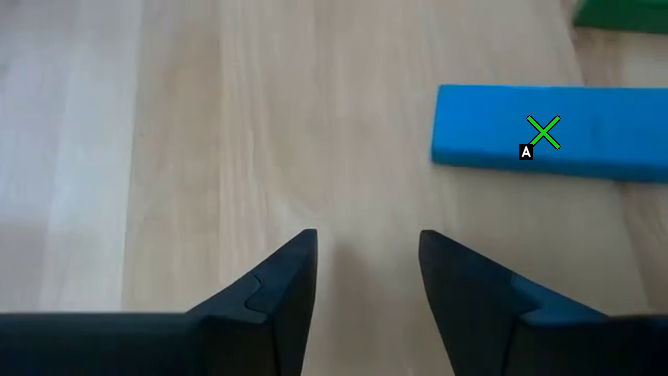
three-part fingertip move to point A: right: 5 cm; up: 4 cm; forward: 0 cm
